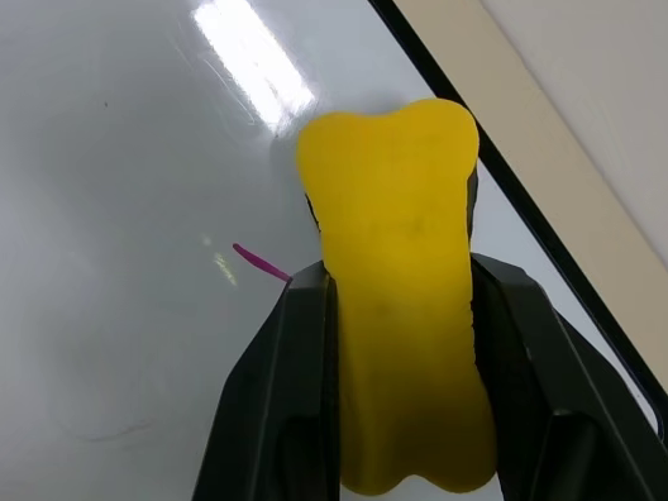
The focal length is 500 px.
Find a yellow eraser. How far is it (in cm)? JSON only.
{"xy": [391, 180], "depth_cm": 9.1}
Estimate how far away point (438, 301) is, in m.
0.083
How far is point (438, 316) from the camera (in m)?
0.082
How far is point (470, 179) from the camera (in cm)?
9.3
